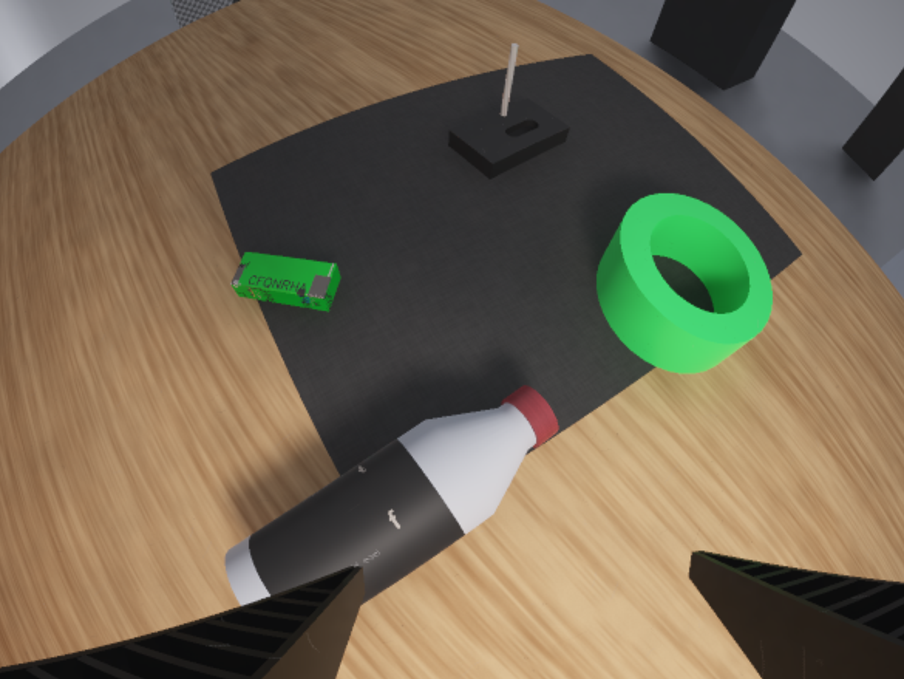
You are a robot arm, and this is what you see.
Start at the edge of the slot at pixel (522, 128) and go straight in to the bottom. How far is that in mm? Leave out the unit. 7
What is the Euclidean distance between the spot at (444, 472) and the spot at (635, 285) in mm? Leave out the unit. 151
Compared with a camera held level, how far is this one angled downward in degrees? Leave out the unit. 64
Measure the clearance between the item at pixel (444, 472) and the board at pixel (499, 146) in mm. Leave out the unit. 179
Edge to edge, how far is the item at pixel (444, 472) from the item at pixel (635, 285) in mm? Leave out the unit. 86
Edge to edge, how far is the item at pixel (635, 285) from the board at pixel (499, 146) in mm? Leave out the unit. 101
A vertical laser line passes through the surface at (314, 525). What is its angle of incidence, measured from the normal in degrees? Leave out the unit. 25
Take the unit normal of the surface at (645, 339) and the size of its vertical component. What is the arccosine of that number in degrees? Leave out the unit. 90
